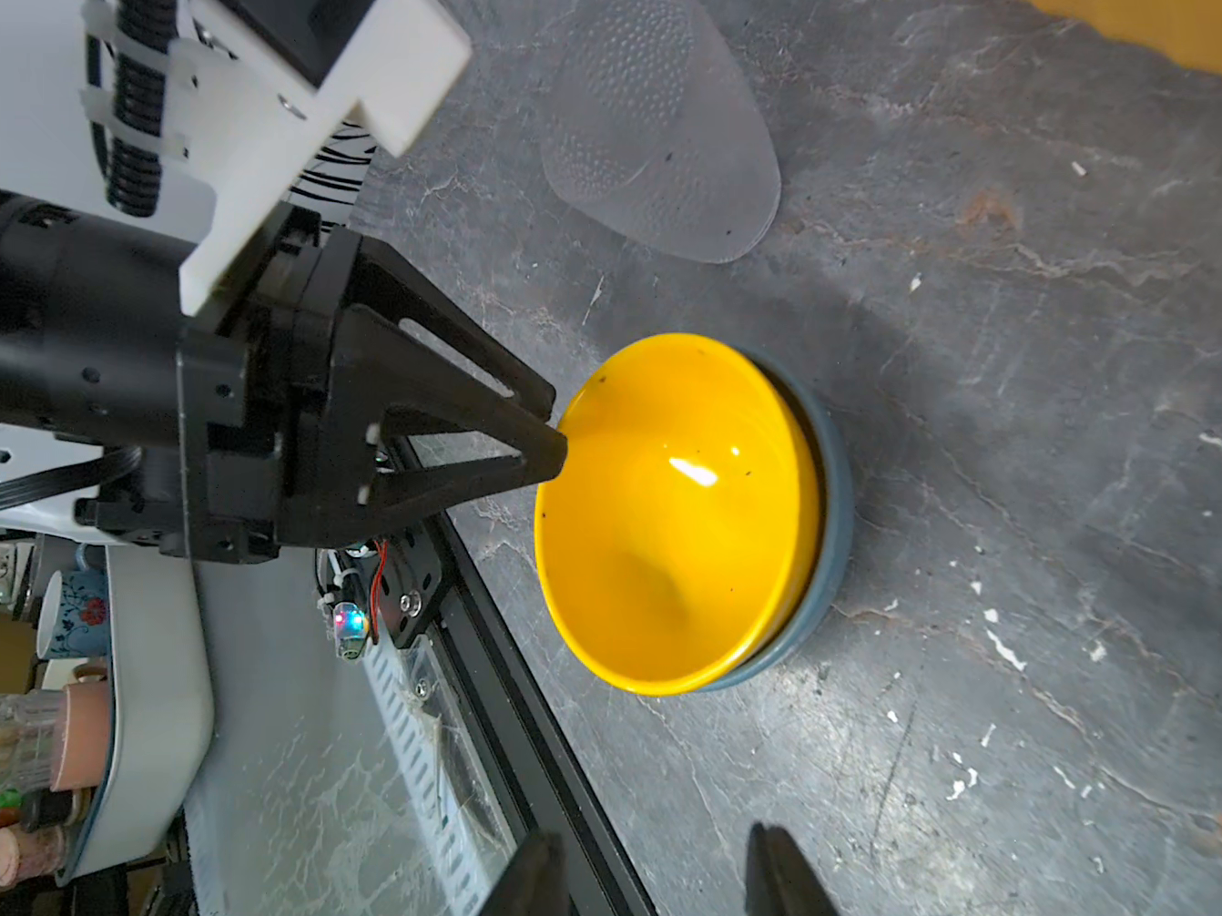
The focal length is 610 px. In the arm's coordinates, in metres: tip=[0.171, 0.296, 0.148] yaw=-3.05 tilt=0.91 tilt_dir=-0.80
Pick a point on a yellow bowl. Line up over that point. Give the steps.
Yellow bowl: at (680, 509)
Going straight down, the gripper lands at: (909, 738)
Offset right in the picture: about -0.076 m
Offset up in the picture: about 0.078 m
Picture right, in the arm's axes = (cos(yaw), sin(yaw)) = (cos(-3.05), sin(-3.05)) = (-0.996, -0.091)
Picture up, in the arm's axes = (-sin(yaw), cos(yaw)) = (0.091, -0.996)
Move = offset right * picture right + offset up * picture up = -0.076 * (-0.996, -0.091) + 0.078 * (0.091, -0.996) = (0.083, -0.071) m
Goal = tip + move = (0.171, 0.296) + (0.083, -0.071) = (0.254, 0.225) m
Distance to move = sqrt(0.083^2 + (-0.071)^2) = 0.109 m
Lined up before the move (within 0.02 m)? 0.109 >= 0.02, so no
